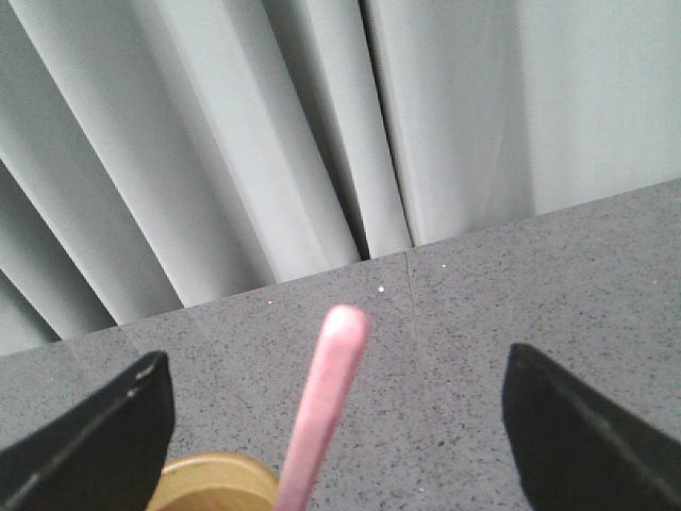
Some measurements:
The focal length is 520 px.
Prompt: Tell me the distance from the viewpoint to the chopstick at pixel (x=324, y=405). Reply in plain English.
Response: Somewhere near 8.8 centimetres.

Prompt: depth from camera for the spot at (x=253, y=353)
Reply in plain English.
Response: 43.1 centimetres or so.

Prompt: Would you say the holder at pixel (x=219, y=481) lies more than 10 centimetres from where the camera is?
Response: yep

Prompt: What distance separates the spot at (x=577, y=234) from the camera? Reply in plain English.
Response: Looks like 42.4 centimetres.

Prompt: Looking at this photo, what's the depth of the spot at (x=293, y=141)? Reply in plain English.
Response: 44.2 centimetres, roughly.

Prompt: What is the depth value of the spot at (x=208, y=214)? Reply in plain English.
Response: The depth is 51.0 centimetres.

